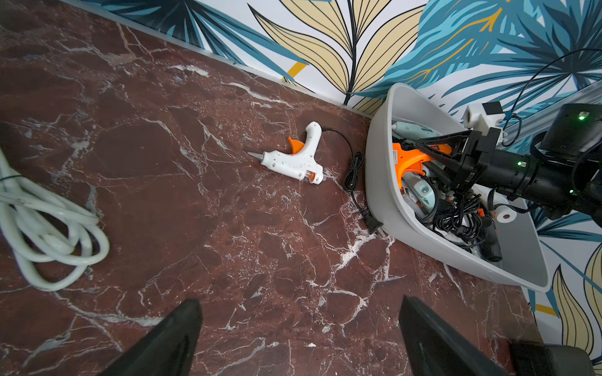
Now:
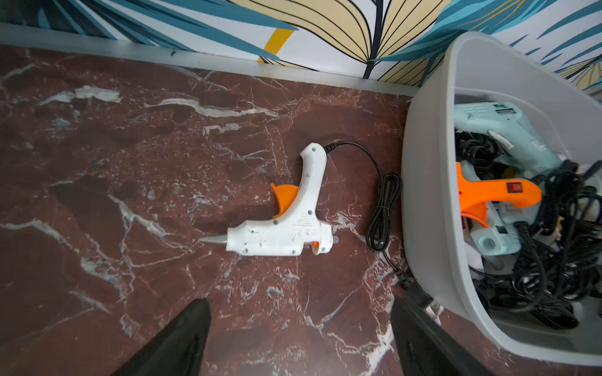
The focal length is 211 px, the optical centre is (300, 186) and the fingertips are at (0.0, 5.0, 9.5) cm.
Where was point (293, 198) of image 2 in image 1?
[301, 148]
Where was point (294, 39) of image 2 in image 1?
[306, 70]
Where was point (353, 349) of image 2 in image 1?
[332, 247]
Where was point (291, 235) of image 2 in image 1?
[299, 164]
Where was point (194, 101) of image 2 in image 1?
[247, 87]
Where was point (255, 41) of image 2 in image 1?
[283, 66]
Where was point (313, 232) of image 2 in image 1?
[312, 167]
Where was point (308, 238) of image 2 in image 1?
[309, 169]
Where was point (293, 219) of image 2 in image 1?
[301, 156]
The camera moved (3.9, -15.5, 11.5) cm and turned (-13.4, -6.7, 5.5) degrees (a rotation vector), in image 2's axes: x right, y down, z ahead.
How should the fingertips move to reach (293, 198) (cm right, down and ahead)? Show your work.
Match in image 1: (301, 148)
Lens distortion: small
Without the rotation = (301, 148) rotated by (13.4, 6.7, -5.5) degrees = (320, 92)
Disparity in y = 92 − 198 = -106 px
Pixels from centre = 92 − 186 = -94 px
Depth = (focal length × move down − pixels from centre × move ahead) / disparity = (211 × (-15.5) − (-94) × 11.5) / (-106) = (-3270.5 − (-1081)) / (-106) = -2189.5 / (-106) = 20.7 cm
Right of the camera = (x − centre x) × depth / focal length = (293 − 300) × 20.7 / 211 = -0.7 cm
Down from the camera = (y − centre y) × depth / focal length = (198 − 186) × 20.7 / 211 = 1.2 cm
From the fingertips = (right, down, depth) − fingertips = (-0.7, 1.2, 20.7) − (0.0, 5.0, 9.5) = (-0.7, -3.8, 11.2) cm
Would the fingertips close on that exact spot? no
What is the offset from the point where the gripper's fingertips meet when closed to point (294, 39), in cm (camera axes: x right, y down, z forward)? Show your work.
Match in image 1: (306, 70)
Lens distortion: small, but non-square pixels can throw off triangulation
Depth by eye ≈ 25.1 cm
Right of the camera ≈ -0.7 cm
Down from the camera ≈ -16.5 cm
From the fingertips = (right, down, depth) − fingertips = (-0.7, -16.5, 25.1) − (0.0, 5.0, 9.5) = (-0.7, -21.5, 15.6) cm
Would the fingertips close on that exact spot? no
